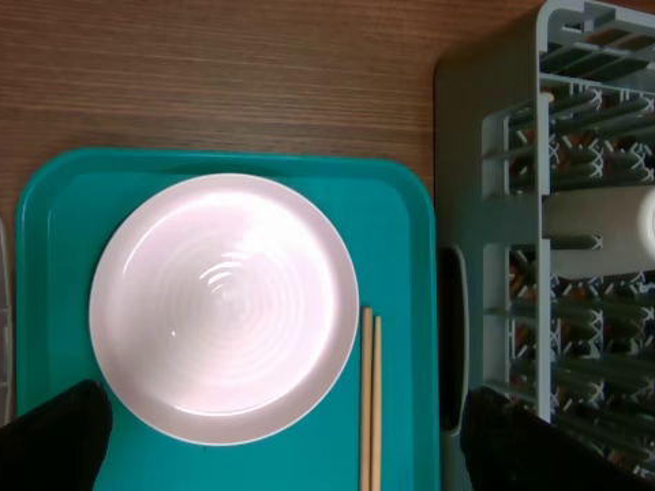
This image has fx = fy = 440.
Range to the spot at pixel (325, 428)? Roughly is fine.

Roughly 344 millimetres.

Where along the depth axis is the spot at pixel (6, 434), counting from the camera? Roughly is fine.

Roughly 63 millimetres.

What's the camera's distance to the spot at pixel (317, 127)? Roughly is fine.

Roughly 350 millimetres.

